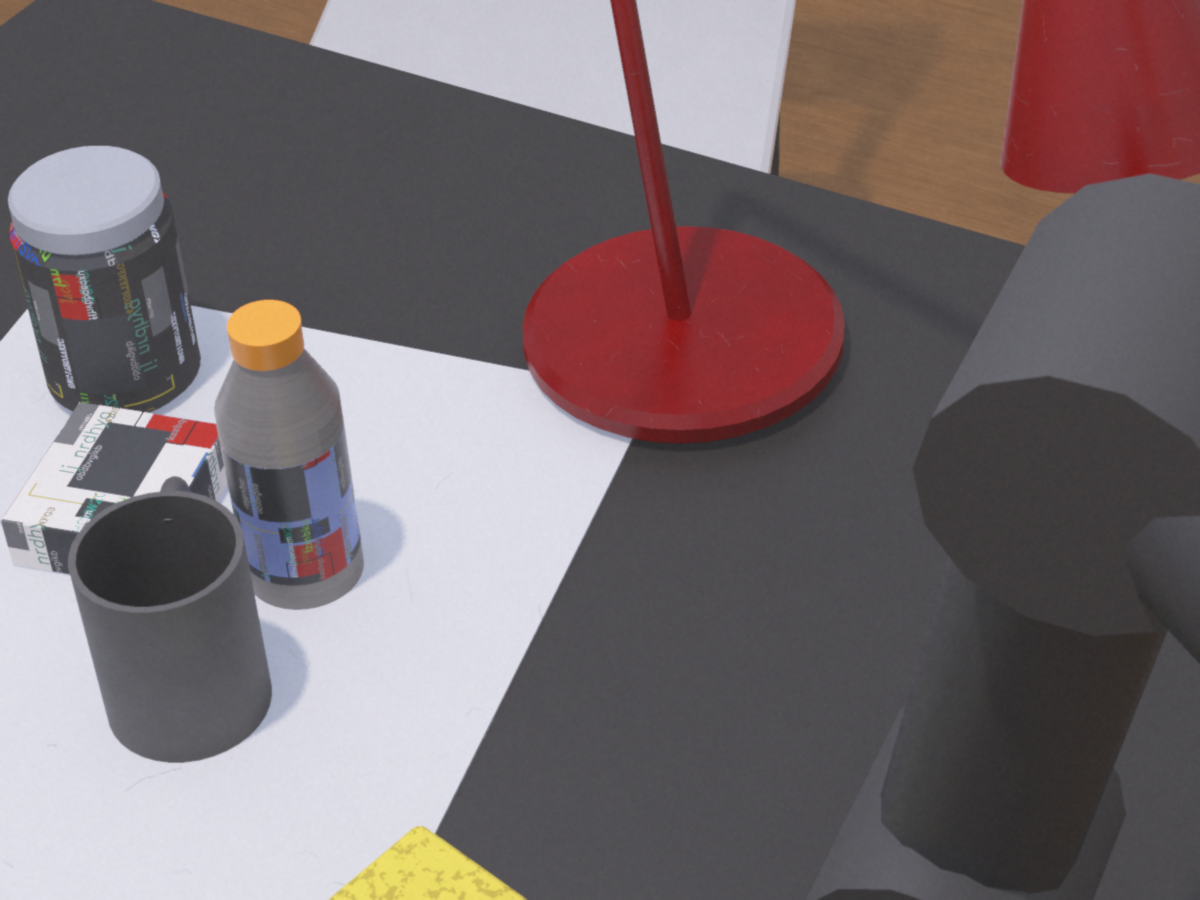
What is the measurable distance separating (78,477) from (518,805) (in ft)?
0.870

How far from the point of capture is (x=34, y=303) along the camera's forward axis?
1101mm

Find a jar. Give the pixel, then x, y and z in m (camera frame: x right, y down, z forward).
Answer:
(104, 279), at (-0.225, -0.077, 1.079)

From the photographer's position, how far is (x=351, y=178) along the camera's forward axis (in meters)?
1.287

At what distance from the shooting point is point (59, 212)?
1.074 metres

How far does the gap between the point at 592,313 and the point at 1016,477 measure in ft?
1.843

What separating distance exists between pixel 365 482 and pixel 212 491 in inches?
2.76

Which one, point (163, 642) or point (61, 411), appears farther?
point (61, 411)

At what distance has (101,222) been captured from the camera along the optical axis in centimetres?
106.7

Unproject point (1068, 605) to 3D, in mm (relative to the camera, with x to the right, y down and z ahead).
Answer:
(125, 41, 634)

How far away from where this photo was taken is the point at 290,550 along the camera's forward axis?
3.332 feet

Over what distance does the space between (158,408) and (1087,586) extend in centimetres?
62.1

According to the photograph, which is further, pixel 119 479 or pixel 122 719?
pixel 119 479

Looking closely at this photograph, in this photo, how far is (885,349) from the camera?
1161mm

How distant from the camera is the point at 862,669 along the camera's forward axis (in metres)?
1.003

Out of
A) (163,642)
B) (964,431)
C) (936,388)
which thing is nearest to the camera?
(964,431)

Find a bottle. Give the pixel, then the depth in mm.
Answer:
[287, 462], 983 mm

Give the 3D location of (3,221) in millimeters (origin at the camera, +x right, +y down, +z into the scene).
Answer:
(-318, -122, 1269)

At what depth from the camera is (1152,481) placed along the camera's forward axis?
0.594 meters
